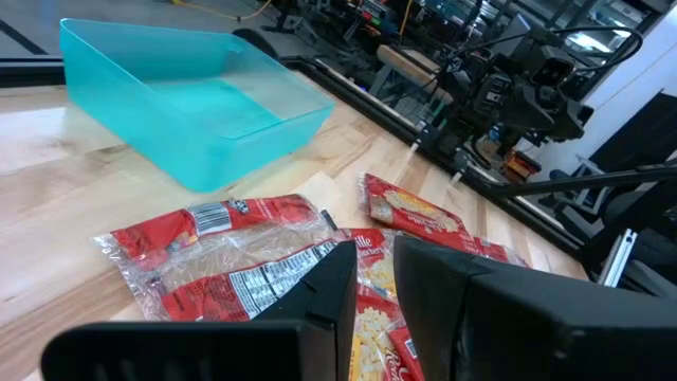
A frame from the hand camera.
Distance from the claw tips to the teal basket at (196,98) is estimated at 0.414 m.
